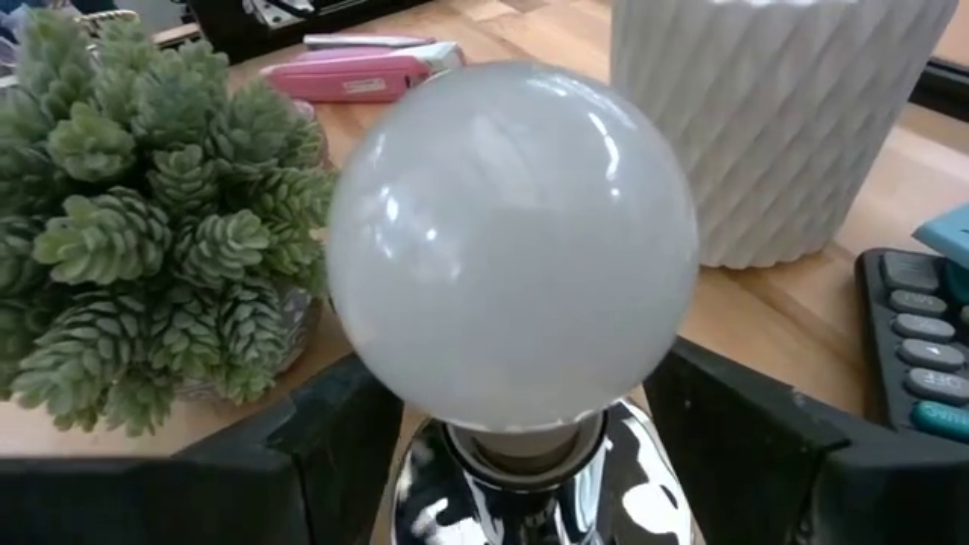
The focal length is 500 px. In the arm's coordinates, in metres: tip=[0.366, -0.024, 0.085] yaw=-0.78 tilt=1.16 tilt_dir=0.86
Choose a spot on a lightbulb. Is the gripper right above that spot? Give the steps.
Lightbulb: pixel (512, 241)
Where the gripper would land: (533, 355)
Gap right in the image: about 0.001 m
Gap up in the image: about -0.018 m (measured parallel to the ground, though from here the point appears above the landing spot)
Image right, in the arm's axes = (cos(yaw), sin(yaw)) = (cos(-0.78), sin(-0.78)) = (0.711, -0.703)
Image up, in the arm's axes = (-sin(yaw), cos(yaw)) = (0.703, 0.711)
Move = gap right * image right + gap up * image up = 0.001 * (0.711, -0.703) + (-0.018) * (0.703, 0.711) = (-0.012, -0.014) m
Goal = tip + move = (0.366, -0.024) + (-0.012, -0.014) = (0.354, -0.038) m
Distance to move = sqrt((-0.012)^2 + (-0.014)^2) = 0.018 m
Lined up (within 0.02 m)? 0.018 < 0.02, so yes
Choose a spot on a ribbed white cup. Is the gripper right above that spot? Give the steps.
Ribbed white cup: pixel (780, 105)
Where the gripper would land: (533, 355)
Gap right in the image: about 0.090 m
Gap up in the image: about 0.091 m
Image right, in the arm's axes = (cos(yaw), sin(yaw)) = (cos(-0.78), sin(-0.78)) = (0.711, -0.703)
Image up, in the arm's axes = (-sin(yaw), cos(yaw)) = (0.703, 0.711)
Move = gap right * image right + gap up * image up = 0.090 * (0.711, -0.703) + 0.091 * (0.703, 0.711) = (0.128, 0.001) m
Goal = tip + move = (0.366, -0.024) + (0.128, 0.001) = (0.494, -0.023) m
Distance to move = sqrt(0.128^2 + 0.001^2) = 0.128 m
Lined up (within 0.02 m)? 0.128 >= 0.02, so no
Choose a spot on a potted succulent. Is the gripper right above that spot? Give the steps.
Potted succulent: pixel (144, 227)
Where the gripper would land: (533, 355)
Gap right in the image: about -0.097 m
Gap up in the image: about 0.034 m
Image right, in the arm's axes = (cos(yaw), sin(yaw)) = (cos(-0.78), sin(-0.78)) = (0.711, -0.703)
Image up, in the arm's axes = (-sin(yaw), cos(yaw)) = (0.703, 0.711)
Move = gap right * image right + gap up * image up = -0.097 * (0.711, -0.703) + 0.034 * (0.703, 0.711) = (-0.045, 0.092) m
Goal = tip + move = (0.366, -0.024) + (-0.045, 0.092) = (0.321, 0.068) m
Distance to move = sqrt((-0.045)^2 + 0.092^2) = 0.102 m
Lined up (within 0.02 m)? 0.102 >= 0.02, so no
